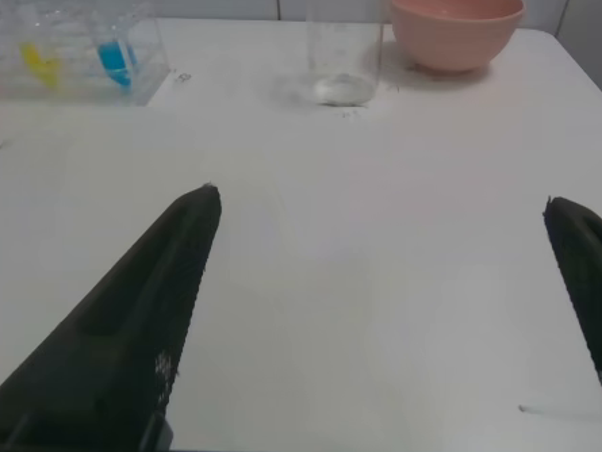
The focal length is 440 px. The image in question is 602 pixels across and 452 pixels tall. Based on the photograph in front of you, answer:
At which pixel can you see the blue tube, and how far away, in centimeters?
(115, 58), 44.4 centimeters

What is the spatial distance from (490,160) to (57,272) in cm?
34.1

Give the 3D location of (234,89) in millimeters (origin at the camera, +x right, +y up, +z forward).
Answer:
(-70, 146, 481)

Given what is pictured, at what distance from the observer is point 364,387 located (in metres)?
0.228

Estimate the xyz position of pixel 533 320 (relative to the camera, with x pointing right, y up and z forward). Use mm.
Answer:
(140, -57, 251)

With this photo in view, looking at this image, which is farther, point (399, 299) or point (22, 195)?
point (22, 195)

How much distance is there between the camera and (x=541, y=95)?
453 millimetres

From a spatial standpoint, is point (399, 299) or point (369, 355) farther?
point (399, 299)

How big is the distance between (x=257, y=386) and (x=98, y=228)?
0.176 meters

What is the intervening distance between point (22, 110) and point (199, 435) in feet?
1.311

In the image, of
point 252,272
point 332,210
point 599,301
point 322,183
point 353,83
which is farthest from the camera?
point 353,83

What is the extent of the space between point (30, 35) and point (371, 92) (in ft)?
1.088

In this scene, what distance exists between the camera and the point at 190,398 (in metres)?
0.231

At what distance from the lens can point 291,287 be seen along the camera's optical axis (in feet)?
0.919

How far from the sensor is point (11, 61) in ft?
1.556

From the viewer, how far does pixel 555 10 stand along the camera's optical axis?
0.575m

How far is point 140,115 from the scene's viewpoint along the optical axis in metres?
0.448

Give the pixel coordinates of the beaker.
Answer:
[342,52]

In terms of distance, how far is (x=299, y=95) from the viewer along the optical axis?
46.6 cm
